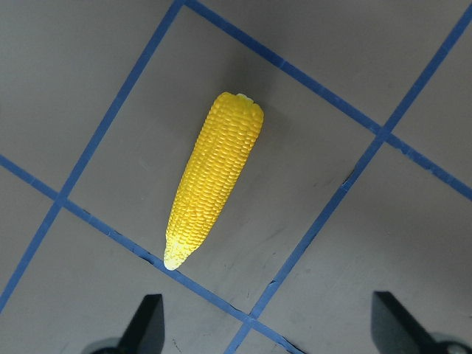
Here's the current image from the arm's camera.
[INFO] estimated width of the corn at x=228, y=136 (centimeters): 4.6
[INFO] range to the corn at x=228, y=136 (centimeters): 29.6
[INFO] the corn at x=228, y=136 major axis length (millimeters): 182
